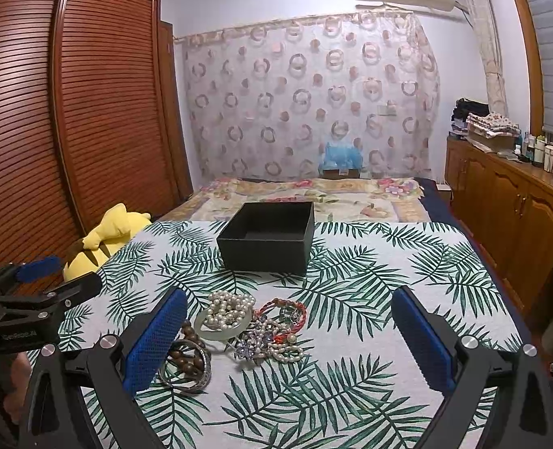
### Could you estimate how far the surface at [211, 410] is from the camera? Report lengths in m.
0.18 m

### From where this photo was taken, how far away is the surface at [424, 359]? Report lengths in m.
0.07 m

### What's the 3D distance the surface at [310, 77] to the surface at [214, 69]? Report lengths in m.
0.90 m

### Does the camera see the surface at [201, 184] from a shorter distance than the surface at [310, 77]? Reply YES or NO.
NO

